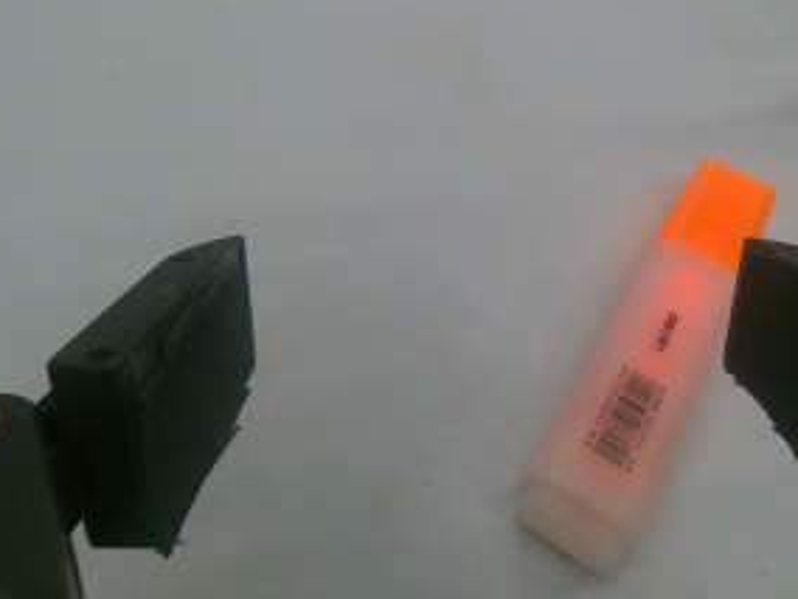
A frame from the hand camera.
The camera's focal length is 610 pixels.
Question: What's the grasp width for the highlighter at 653,378? [cm] A rough figure will do.
Answer: ~2 cm

